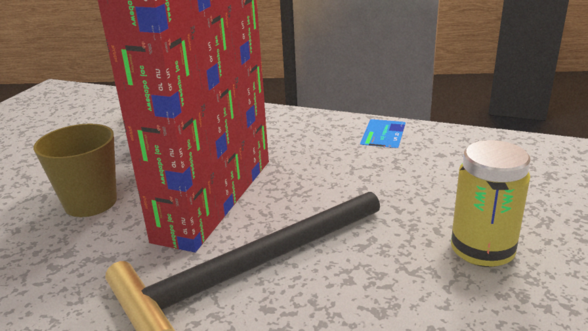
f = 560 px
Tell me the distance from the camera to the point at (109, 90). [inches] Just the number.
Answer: 40.0
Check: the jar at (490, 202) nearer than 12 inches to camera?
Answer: no
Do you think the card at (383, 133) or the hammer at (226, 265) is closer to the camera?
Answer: hammer
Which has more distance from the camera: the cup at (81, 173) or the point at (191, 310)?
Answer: cup at (81, 173)
